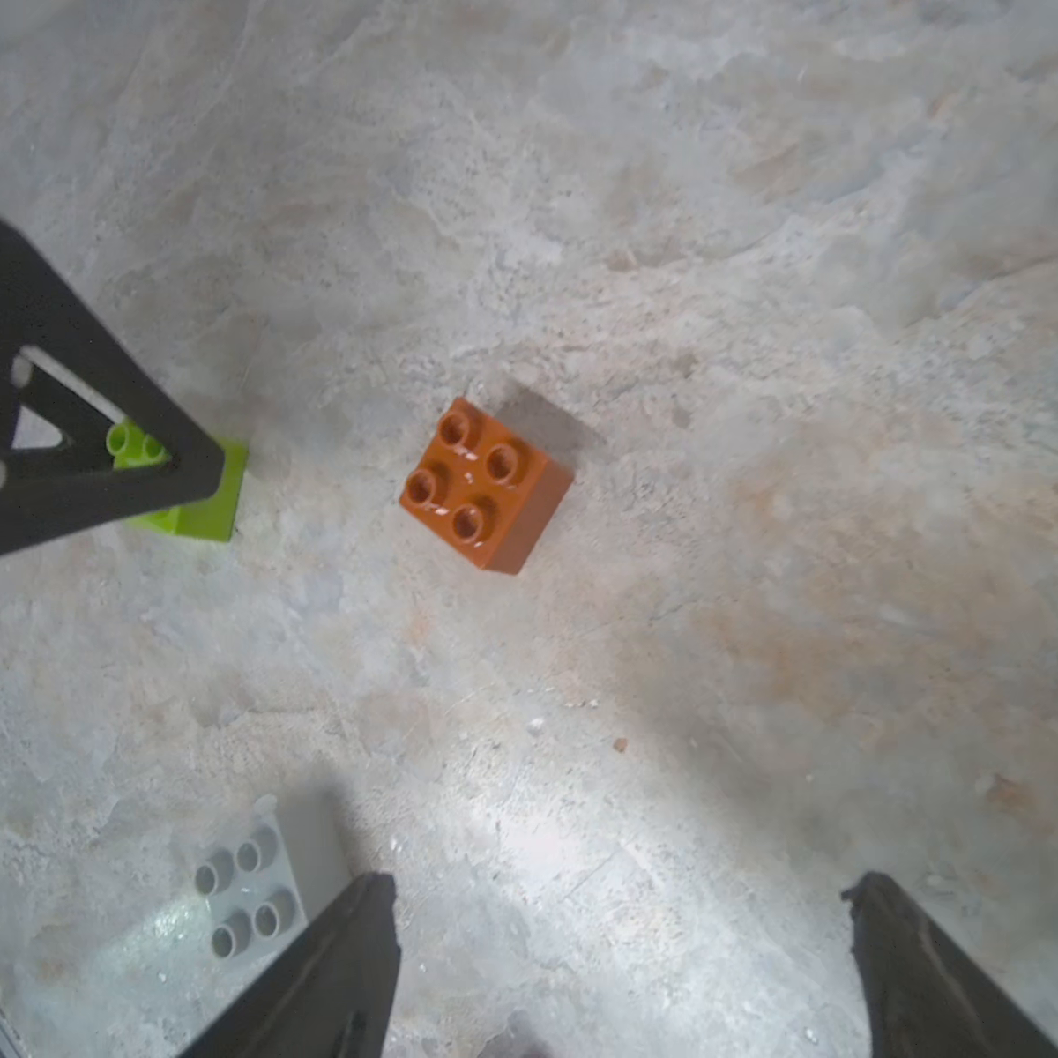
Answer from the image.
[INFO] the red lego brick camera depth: 0.153 m
